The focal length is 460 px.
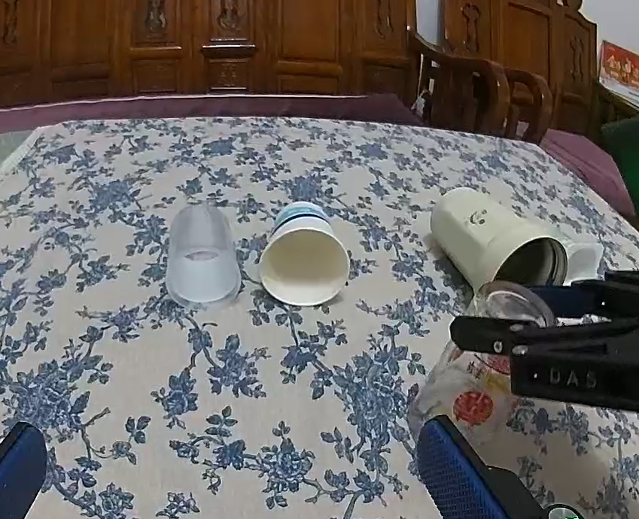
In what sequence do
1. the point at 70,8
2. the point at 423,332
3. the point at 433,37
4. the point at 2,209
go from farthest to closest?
the point at 433,37 > the point at 70,8 > the point at 2,209 > the point at 423,332

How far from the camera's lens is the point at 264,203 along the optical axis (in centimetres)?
52.6

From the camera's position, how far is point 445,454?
0.334ft

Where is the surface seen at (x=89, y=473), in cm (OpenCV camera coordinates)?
(-13.2, 12.7, 22.8)

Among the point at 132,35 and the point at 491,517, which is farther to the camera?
the point at 132,35

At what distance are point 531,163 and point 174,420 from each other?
784 mm

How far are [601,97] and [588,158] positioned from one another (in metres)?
0.485

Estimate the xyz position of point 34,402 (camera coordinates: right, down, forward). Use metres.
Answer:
(-0.191, 0.097, 0.260)

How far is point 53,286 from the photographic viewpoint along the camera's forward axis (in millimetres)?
360

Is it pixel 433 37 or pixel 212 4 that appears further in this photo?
pixel 433 37

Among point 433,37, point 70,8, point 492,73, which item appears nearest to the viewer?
point 492,73

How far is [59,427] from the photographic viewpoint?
9.83 inches

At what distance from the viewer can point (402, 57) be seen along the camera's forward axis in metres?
1.413

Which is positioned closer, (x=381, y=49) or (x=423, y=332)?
(x=423, y=332)

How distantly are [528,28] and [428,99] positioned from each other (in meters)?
0.639

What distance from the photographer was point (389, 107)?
4.394 feet

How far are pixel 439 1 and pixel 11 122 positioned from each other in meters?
1.426

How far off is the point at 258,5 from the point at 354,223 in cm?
108.9

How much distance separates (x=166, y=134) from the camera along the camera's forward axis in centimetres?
67.7

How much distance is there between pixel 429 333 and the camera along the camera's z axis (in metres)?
0.379

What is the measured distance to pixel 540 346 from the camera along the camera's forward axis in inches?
6.78

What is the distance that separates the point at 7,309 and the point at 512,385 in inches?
14.78

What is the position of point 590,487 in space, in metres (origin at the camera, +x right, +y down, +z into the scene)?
(0.205, 0.155, 0.264)
